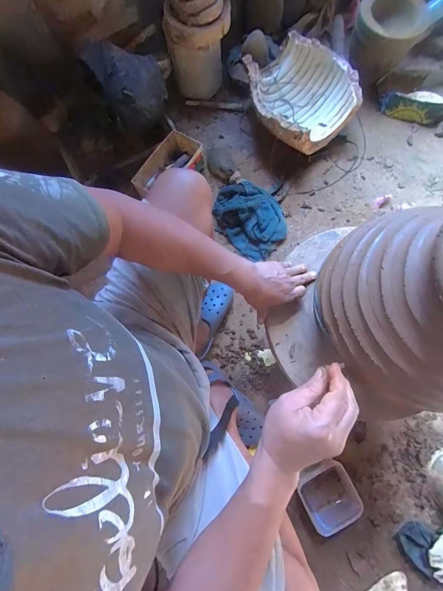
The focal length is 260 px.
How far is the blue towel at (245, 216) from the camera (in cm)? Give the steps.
Opposite edges: (221, 188), (275, 247)
Physical size ≈ 26.1 cm
Size in the image = sqrt((275 - 221)^2 + (247 - 188)^2) = 80 px
Depth = focal length * physical size / size in the image = 260 * 26.1 / 80 = 84.8 cm
